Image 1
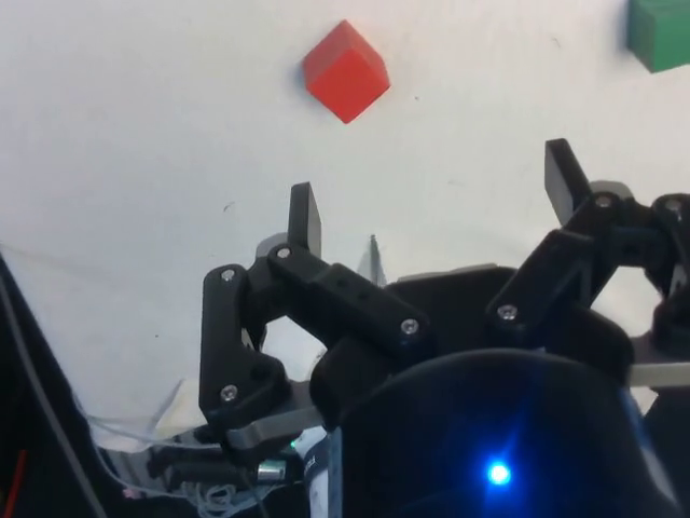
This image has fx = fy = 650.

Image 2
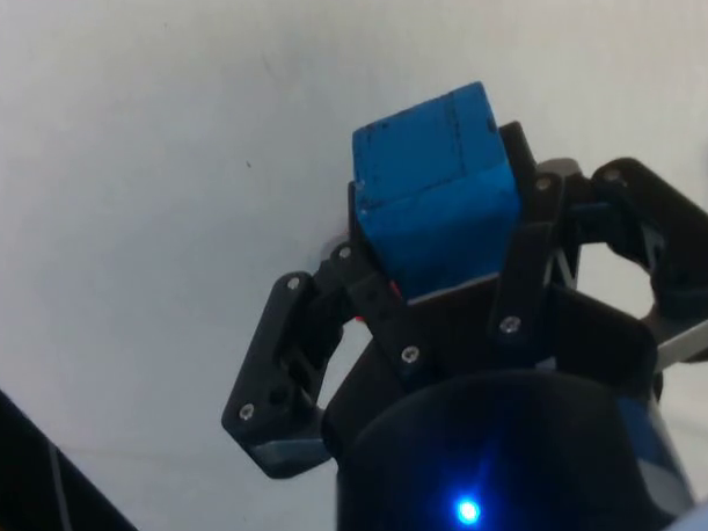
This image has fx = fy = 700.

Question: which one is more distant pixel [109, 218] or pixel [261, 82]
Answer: pixel [109, 218]

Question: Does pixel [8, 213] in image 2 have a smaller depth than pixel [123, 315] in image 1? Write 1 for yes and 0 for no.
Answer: 1

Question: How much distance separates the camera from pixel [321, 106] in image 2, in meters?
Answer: 0.429

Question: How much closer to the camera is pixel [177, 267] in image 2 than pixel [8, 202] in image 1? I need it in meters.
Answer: 0.107

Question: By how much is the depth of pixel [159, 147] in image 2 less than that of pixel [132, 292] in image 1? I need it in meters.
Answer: 0.275

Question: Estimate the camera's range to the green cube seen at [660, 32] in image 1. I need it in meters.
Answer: 0.516

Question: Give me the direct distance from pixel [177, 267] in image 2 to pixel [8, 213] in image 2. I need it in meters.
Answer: 0.117

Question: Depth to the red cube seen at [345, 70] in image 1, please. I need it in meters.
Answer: 0.512

